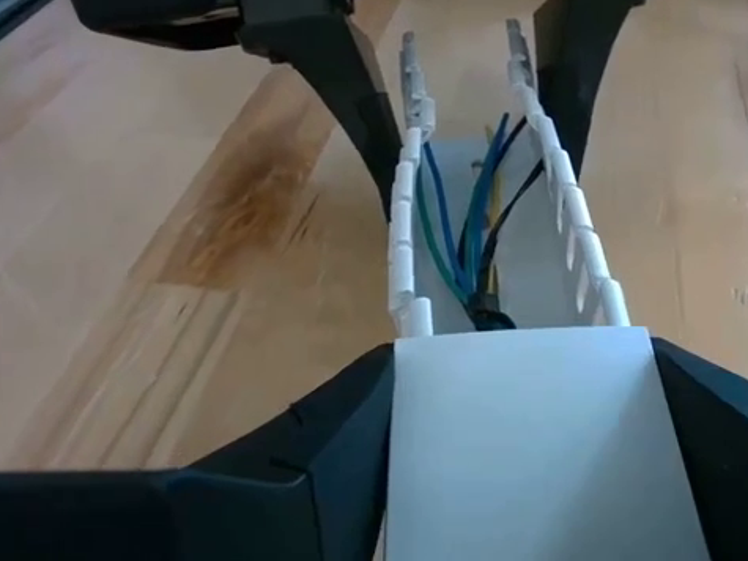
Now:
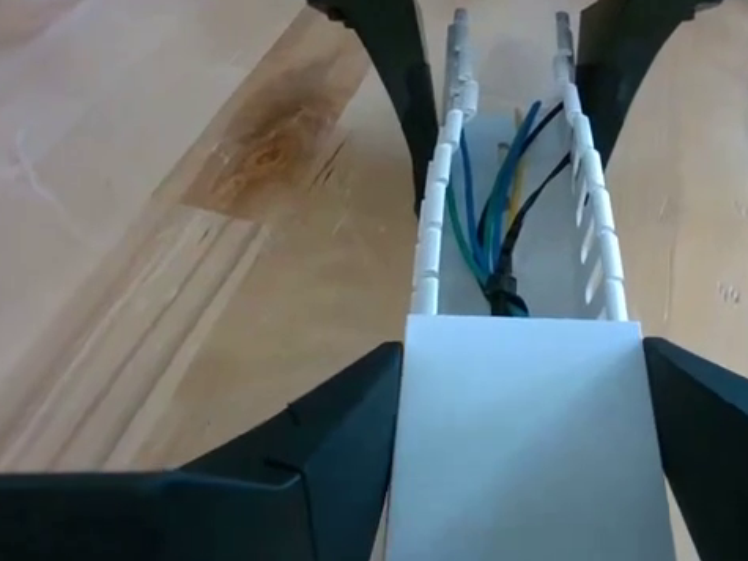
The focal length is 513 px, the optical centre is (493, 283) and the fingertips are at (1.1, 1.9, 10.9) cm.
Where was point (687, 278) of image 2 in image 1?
[696, 282]
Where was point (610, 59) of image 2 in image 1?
[565, 57]
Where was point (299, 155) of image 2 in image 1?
[274, 215]
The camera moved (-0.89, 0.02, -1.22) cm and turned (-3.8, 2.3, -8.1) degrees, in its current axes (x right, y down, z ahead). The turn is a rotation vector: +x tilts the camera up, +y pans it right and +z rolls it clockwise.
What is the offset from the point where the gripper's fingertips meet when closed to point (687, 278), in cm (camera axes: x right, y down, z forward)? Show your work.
Same point in image 1: (696, 282)
Lens distortion: small
Without the rotation = (696, 282) rotated by (3.8, -2.3, 8.1) degrees = (673, 275)
Shift in x = 673 - 687 = -14 px
Pixels from centre = 673 - 493 = 180 px
Depth = (focal length · move right - pixels from centre · move ahead) / shift = (513 · (-0.89) - 180 · (-1.22)) / (-14) = (-456.57 - (-219.6)) / (-14) = -236.97 / (-14) = 16.9 cm
Right of the camera = (x - centre x) · depth / focal length = (687 - 493) · 16.9 / 513 = 6.4 cm
Down from the camera = (y - centre y) · depth / focal length = (278 - 283) · 16.9 / 513 = -0.2 cm
Offset = (right, down, depth) - fingertips = (6.4, -0.2, 16.9) - (1.1, 1.9, 10.9) = (5.3, -2.1, 6.0) cm
Would closing now pinch that exact spot? no
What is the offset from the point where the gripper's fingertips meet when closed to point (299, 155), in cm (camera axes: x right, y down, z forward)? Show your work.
Same point in image 1: (274, 215)
Lens distortion: small
Without the rotation = (274, 215) rotated by (3.8, -2.3, 8.1) degrees = (261, 146)
Shift in x = 261 - 299 = -38 px
Pixels from centre = 261 - 493 = -232 px
Depth = (focal length · move right - pixels from centre · move ahead) / shift = (513 · (-0.89) - (-232) · (-1.22)) / (-38) = (-456.57 - 283.04) / (-38) = -739.61 / (-38) = 19.5 cm
Right of the camera = (x - centre x) · depth / focal length = (299 - 493) · 19.5 / 513 = -7.4 cm
Down from the camera = (y - centre y) · depth / focal length = (155 - 283) · 19.5 / 513 = -4.9 cm
Offset = (right, down, depth) - fingertips = (-7.4, -4.9, 19.5) - (1.1, 1.9, 10.9) = (-8.5, -6.8, 8.6) cm
Would closing now pinch that exact spot? no
